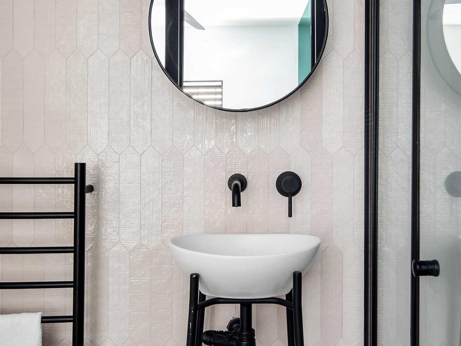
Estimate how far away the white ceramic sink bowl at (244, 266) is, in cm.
139.1
